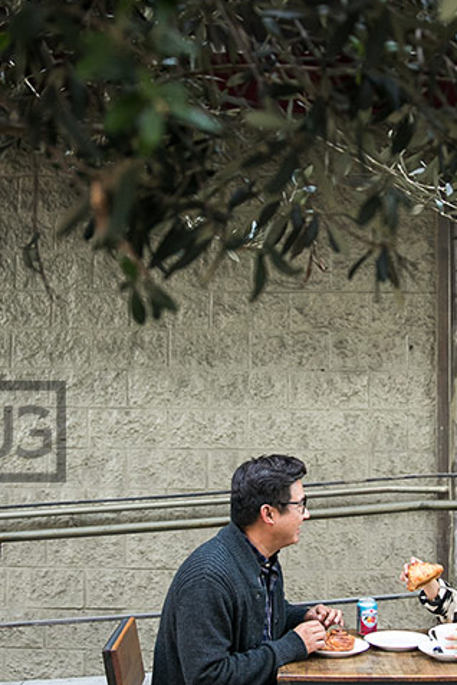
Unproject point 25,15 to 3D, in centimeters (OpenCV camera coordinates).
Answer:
(-24, -39, 133)

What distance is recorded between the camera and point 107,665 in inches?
128

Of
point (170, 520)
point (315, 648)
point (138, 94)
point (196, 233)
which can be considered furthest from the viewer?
point (170, 520)

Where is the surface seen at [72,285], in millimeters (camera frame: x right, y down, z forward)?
(-819, -302, 5863)

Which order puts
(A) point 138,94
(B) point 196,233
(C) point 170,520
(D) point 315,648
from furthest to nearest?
1. (C) point 170,520
2. (D) point 315,648
3. (B) point 196,233
4. (A) point 138,94

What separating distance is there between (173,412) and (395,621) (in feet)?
5.37

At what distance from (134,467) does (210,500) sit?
45cm

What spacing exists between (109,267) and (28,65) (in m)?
3.34

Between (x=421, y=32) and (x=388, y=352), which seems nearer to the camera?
(x=421, y=32)

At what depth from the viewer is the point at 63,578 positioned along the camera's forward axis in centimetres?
573

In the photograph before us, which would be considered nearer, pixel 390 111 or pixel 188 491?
pixel 390 111

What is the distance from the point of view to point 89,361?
5834mm

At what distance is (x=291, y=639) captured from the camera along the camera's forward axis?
11.3ft

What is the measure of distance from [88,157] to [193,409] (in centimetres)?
442

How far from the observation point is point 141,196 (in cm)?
164

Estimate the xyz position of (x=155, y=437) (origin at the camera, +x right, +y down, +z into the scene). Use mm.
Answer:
(-380, 503, 5800)

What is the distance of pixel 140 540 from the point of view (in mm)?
5738

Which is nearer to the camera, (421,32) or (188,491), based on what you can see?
(421,32)

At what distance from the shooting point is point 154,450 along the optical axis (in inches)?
228

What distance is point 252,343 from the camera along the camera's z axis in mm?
5850

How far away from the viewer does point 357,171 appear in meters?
4.49

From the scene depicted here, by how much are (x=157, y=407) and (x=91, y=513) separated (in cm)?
65

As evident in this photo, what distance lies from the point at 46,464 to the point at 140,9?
12.3 ft
